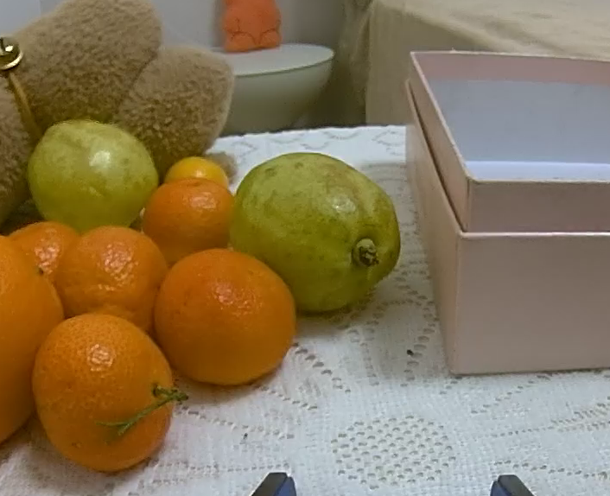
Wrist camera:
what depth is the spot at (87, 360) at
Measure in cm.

16.0 cm.

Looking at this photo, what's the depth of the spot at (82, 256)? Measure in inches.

8.2 in.

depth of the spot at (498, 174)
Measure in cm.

35.7 cm.

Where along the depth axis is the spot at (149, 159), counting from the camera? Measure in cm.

30.7 cm.

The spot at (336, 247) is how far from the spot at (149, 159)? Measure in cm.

13.5 cm.

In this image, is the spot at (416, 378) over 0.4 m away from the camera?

No.

